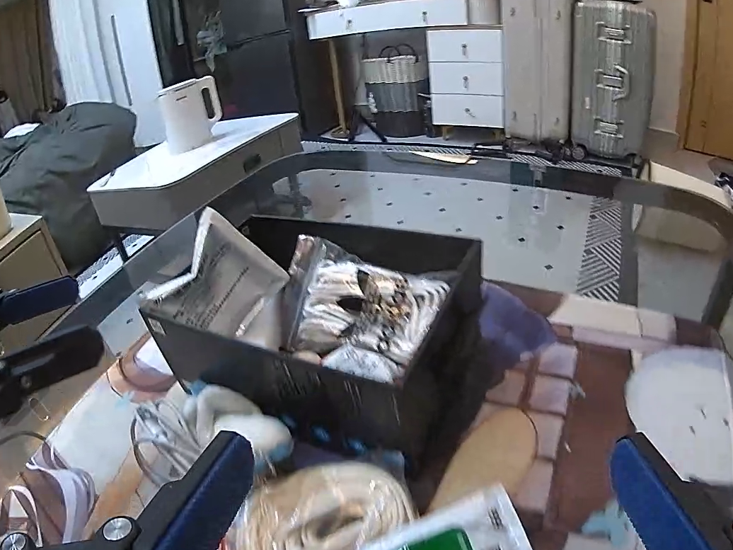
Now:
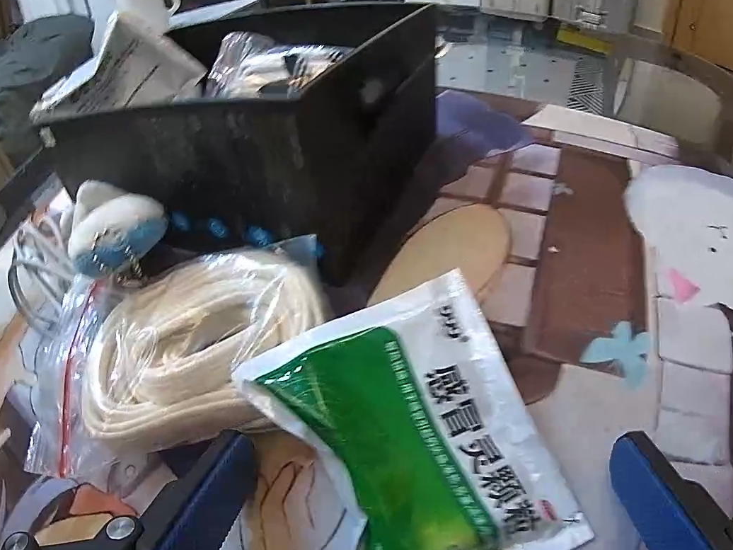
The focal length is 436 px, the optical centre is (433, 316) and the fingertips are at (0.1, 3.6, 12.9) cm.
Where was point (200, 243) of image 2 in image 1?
[305, 438]
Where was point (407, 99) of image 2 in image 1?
[463, 331]
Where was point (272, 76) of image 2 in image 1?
[346, 289]
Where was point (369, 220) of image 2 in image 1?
[433, 425]
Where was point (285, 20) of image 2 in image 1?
[355, 233]
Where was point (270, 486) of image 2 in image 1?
out of view
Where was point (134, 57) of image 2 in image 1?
[226, 259]
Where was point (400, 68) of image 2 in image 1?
[460, 313]
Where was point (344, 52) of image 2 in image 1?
[410, 283]
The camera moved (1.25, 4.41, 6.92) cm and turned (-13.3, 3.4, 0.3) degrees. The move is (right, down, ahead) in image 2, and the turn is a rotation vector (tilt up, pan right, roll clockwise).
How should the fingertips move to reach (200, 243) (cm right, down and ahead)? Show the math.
Match in image 1: (305, 438)
Lens distortion: too large to triangulate
Depth by eye ≈ 15.9 cm
Right of the camera ≈ -9.6 cm
Down from the camera ≈ -3.0 cm
From the fingertips = (right, down, depth) − fingertips = (-9.6, -3.0, 15.9) − (0.1, 3.6, 12.9) = (-9.7, -6.6, 3.0) cm
Is that point where the fingertips would close? no
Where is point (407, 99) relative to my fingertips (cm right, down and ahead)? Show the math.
Match in image 1: (463, 331)
Lens distortion: too large to triangulate
Depth by eye ≈ 16.7 cm
Right of the camera ≈ -1.1 cm
Down from the camera ≈ -9.2 cm
From the fingertips = (right, down, depth) − fingertips = (-1.1, -9.2, 16.7) − (0.1, 3.6, 12.9) = (-1.2, -12.8, 3.8) cm
Is that point where the fingertips would close? no
